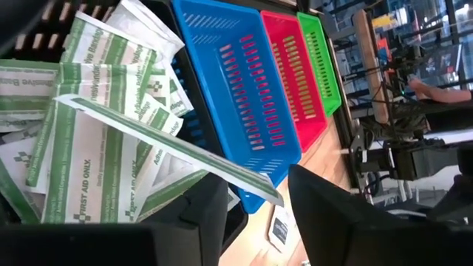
closer to the fingertips — the blue bin at x=227, y=43 or the packet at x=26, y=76?
=> packet
Is advancing the gripper 50 mm enough to take its fingertips past the black slotted bin at x=40, y=45?
=> Yes
For a robot that picked up the black slotted bin at x=40, y=45, which way would it carry it to reach the blue bin at x=227, y=43, left or right in the frame?
=> right
